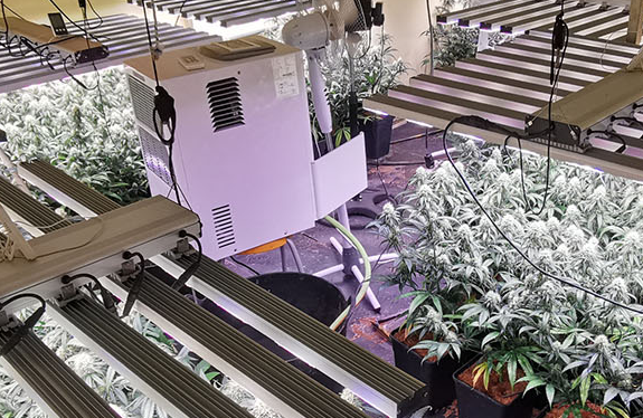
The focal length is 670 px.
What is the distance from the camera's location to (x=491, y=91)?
298cm

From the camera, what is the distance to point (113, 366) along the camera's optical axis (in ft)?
3.58

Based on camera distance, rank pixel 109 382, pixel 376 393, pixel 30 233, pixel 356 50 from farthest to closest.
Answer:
pixel 356 50 > pixel 109 382 > pixel 30 233 > pixel 376 393

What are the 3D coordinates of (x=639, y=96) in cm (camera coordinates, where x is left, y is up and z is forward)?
(-124, 44, 248)

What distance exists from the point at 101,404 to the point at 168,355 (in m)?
0.11

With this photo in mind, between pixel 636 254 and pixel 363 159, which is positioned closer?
pixel 636 254

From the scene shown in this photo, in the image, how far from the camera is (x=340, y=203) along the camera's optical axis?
149 inches

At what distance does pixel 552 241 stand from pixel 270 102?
159 centimetres

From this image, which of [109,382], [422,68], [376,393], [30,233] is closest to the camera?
[376,393]

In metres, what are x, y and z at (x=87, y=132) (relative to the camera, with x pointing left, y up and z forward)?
(1.76, 0.60, 5.22)

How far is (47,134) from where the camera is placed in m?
5.26

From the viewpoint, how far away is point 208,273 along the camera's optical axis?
126 centimetres

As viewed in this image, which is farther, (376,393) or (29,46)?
(29,46)

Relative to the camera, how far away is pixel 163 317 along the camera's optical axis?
3.85ft

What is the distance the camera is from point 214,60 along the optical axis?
305 centimetres

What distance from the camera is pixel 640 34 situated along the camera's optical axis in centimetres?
357

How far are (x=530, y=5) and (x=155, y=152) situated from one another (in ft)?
10.3

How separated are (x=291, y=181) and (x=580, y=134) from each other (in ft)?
5.06

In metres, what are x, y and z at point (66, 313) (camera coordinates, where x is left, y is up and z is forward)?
(0.44, -0.18, 1.23)

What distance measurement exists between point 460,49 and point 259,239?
4994mm

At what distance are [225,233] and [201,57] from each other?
0.85 meters

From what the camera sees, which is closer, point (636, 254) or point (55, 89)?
point (636, 254)

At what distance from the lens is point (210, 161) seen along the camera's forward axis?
3.12 metres
